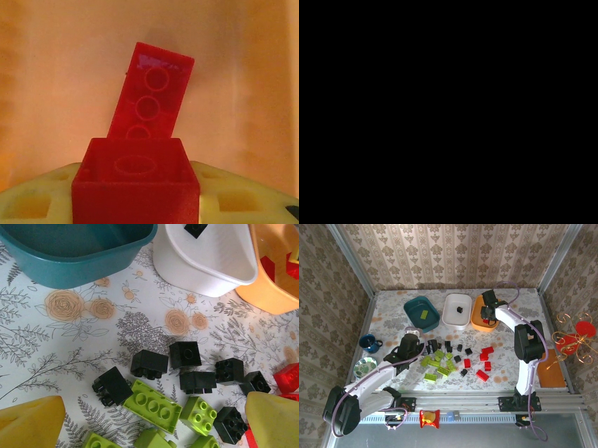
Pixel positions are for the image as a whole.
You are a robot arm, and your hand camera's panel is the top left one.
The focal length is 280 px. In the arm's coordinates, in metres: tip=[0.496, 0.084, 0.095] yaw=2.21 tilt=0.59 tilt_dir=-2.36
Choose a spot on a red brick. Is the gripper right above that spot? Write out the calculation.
Red brick: pixel (134, 189)
Going straight down, the gripper lands at: (134, 177)
Gap right in the image: about 0.003 m
Gap up in the image: about 0.004 m
Image right, in the arm's axes = (cos(yaw), sin(yaw)) = (cos(2.21), sin(2.21)) = (-0.597, 0.803)
Image up, in the arm's axes = (-sin(yaw), cos(yaw)) = (-0.803, -0.597)
Move = gap right * image right + gap up * image up = 0.003 * (-0.597, 0.803) + 0.004 * (-0.803, -0.597) = (-0.005, 0.000) m
Target = tip + move = (0.496, 0.084) + (-0.005, 0.000) = (0.491, 0.084) m
Length of the move = sqrt((-0.005)^2 + 0.000^2) = 0.005 m
Lined up (within 0.02 m)? 0.005 < 0.02, so yes
